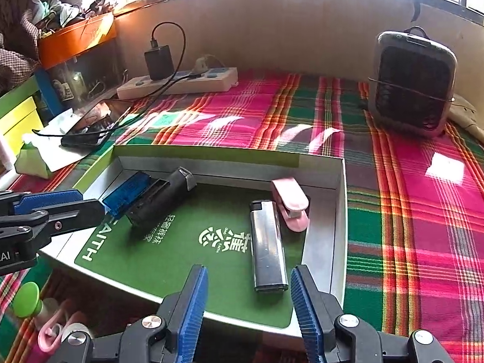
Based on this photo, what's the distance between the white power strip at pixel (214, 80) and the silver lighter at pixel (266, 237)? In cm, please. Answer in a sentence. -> The silver lighter at pixel (266, 237) lies at a distance from the white power strip at pixel (214, 80) of about 34.1 centimeters.
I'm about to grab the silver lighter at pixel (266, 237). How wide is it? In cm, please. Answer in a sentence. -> The real-world width of the silver lighter at pixel (266, 237) is close to 2.1 centimeters.
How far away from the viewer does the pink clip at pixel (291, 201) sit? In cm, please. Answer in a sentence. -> Looking through the camera, the pink clip at pixel (291, 201) is about 18.7 centimeters away.
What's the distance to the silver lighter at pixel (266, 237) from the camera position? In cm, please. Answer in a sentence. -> The distance from the camera to the silver lighter at pixel (266, 237) is 18.4 centimeters.
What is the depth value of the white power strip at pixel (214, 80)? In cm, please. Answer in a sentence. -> The range from the camera to the white power strip at pixel (214, 80) is 41.2 centimeters.
